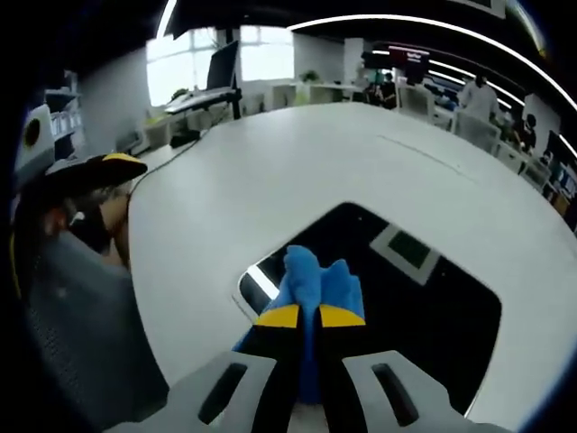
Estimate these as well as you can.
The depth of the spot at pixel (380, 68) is 2.531 metres.
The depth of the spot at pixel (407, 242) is 0.168 metres.
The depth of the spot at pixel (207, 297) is 0.138 metres.
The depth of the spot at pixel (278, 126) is 0.485 metres.
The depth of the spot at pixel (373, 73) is 2.737 metres.
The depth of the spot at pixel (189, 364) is 0.093 metres.
